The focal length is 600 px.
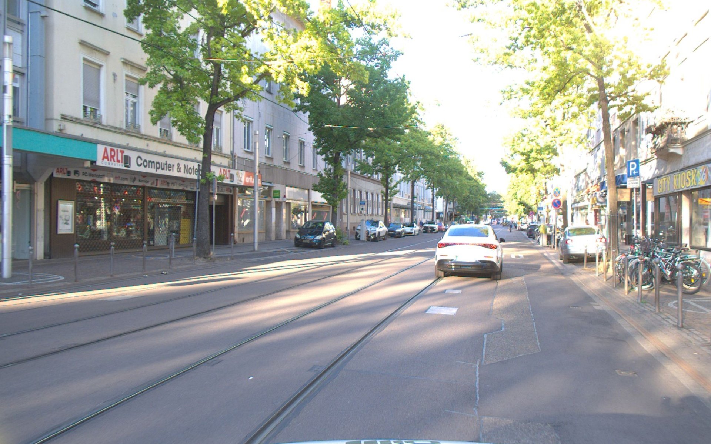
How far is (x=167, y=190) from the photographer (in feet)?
93.9

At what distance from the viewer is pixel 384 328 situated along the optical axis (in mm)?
8560

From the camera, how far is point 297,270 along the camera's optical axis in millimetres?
19079

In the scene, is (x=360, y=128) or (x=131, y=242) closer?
(x=131, y=242)

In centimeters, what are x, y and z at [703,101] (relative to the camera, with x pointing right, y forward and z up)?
(1329, 2325, 434)

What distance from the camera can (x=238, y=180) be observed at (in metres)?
31.7

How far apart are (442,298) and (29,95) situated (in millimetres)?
16290

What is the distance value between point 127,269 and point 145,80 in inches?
276

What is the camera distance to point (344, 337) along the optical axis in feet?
25.7

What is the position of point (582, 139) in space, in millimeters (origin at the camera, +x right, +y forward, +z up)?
(13251, 35821, 4506)

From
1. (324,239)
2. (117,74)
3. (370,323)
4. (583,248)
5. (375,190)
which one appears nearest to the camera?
(370,323)

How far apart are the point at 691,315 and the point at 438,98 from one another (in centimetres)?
6457

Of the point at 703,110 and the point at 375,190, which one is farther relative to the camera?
the point at 375,190

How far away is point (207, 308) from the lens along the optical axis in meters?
10.6

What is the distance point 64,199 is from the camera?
21821mm

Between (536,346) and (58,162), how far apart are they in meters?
18.4

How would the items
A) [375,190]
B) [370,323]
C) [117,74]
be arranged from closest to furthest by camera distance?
1. [370,323]
2. [117,74]
3. [375,190]

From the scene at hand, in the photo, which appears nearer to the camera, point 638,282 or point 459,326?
point 459,326

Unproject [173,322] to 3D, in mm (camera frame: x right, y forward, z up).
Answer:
(-2829, 8996, -1500)

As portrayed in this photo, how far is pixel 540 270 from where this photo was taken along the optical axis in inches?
801

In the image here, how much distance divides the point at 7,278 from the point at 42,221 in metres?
5.96

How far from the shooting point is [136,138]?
26.0 meters

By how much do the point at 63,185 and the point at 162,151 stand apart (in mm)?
6635
